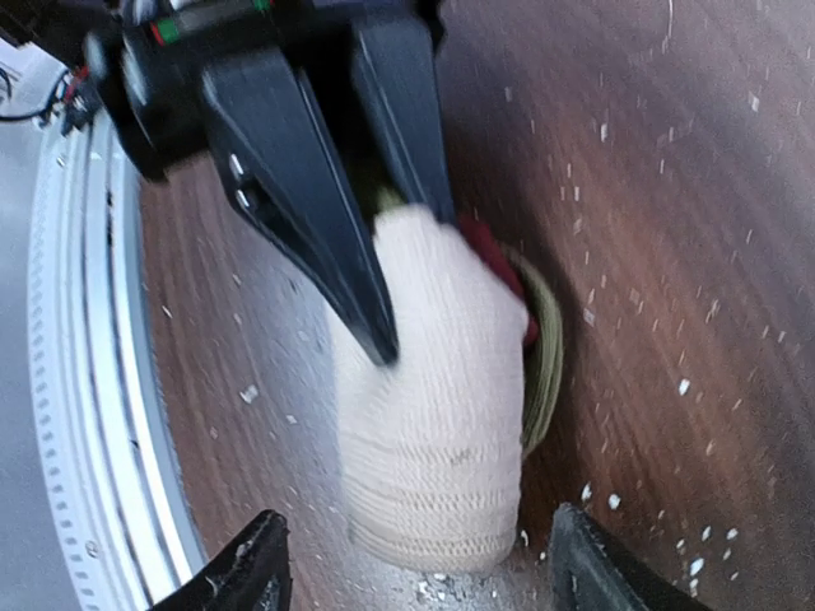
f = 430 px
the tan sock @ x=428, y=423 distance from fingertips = 3.0 cm
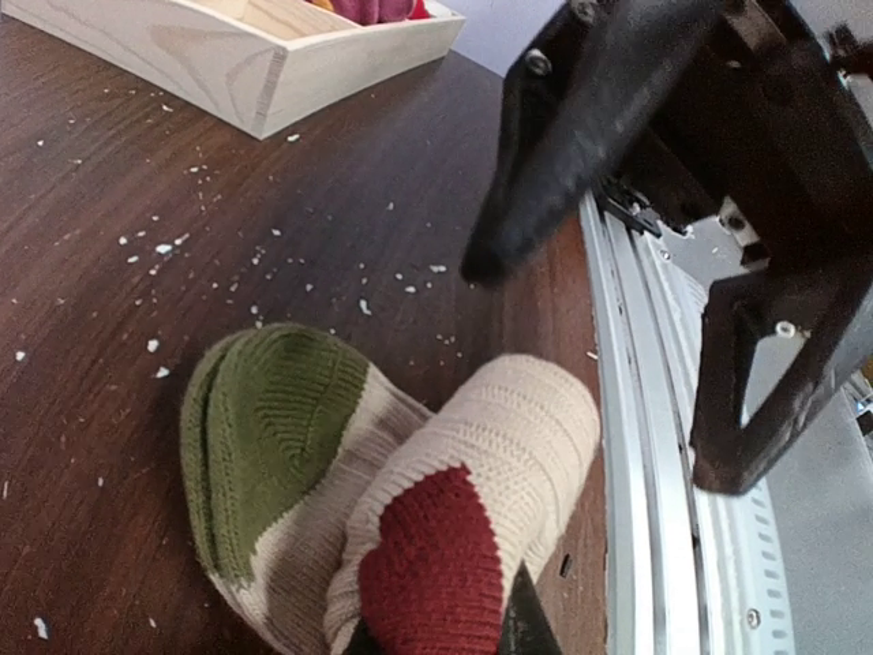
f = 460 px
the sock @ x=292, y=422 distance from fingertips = 5.2 cm
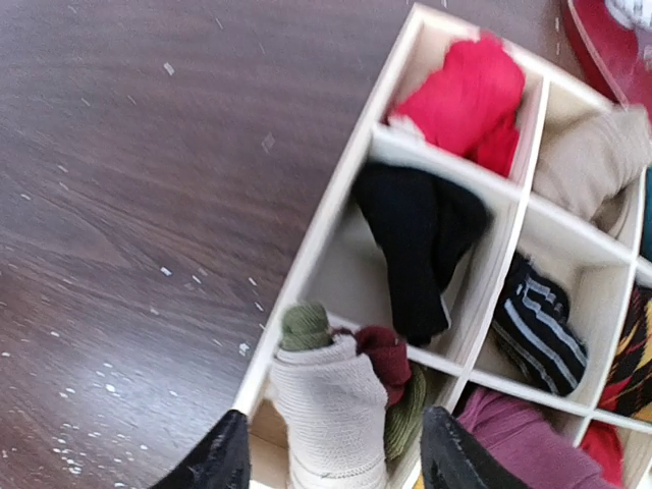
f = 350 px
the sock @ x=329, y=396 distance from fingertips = 2.8 cm
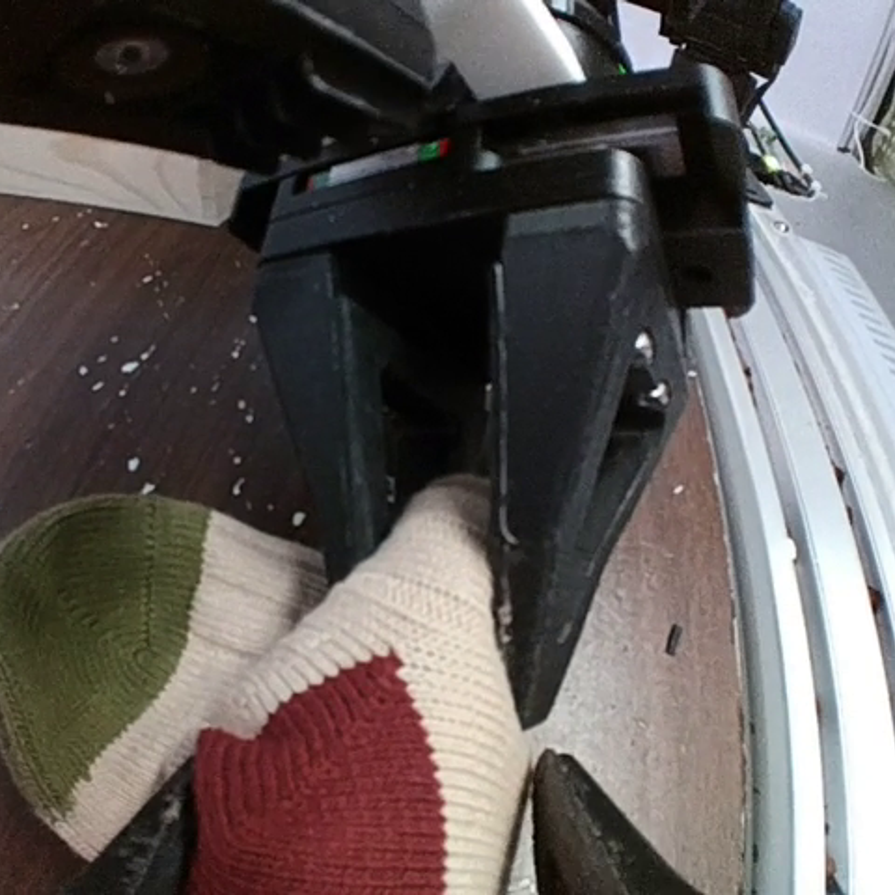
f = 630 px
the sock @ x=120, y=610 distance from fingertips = 6.0 cm
